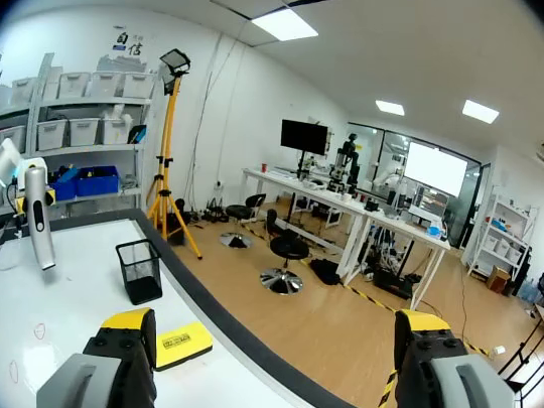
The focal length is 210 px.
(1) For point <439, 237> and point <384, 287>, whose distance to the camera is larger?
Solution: point <384, 287>
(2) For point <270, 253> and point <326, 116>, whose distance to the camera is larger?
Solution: point <326, 116>
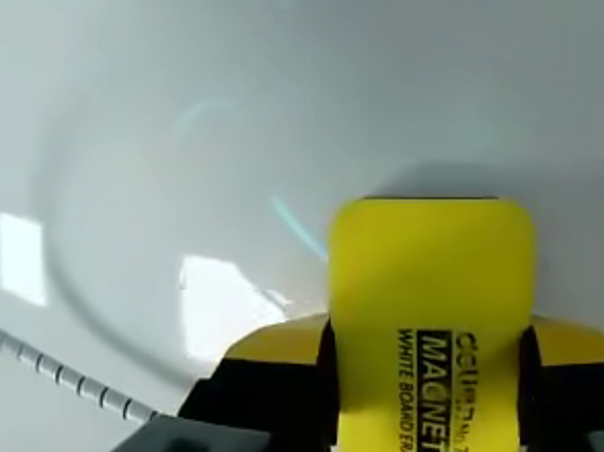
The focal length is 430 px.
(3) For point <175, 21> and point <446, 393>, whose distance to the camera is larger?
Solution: point <175, 21>
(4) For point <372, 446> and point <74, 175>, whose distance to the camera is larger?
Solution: point <74, 175>
